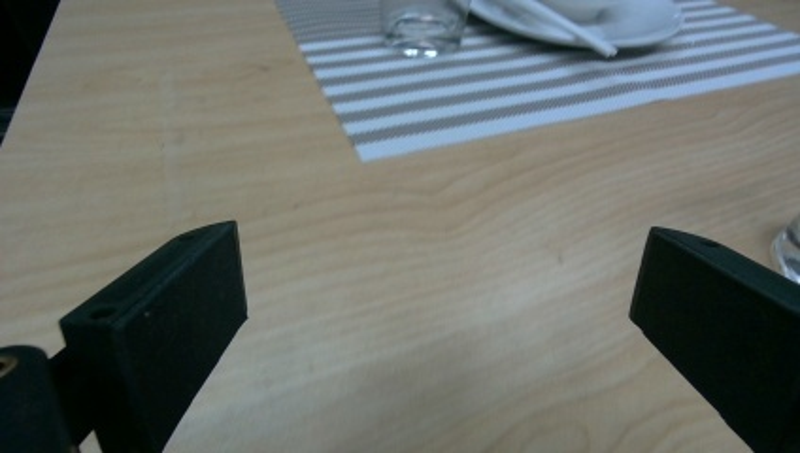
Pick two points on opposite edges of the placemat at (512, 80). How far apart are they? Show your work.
Physical span: about 34.0 cm
Endpoints: (317, 80), (765, 80)
Span in the image = 765 - 317 = 448 px
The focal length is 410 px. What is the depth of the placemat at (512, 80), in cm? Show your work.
Depth = focal length * physical span / span in the image = 410 * 34.0 / 448 = 31.1 cm
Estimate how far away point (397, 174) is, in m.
0.215
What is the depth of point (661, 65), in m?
0.322
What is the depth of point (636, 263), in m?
0.182
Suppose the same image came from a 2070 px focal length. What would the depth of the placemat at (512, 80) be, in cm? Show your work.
Depth = focal length * physical span / span in the image = 2070 * 34.0 / 448 = 157.1 cm
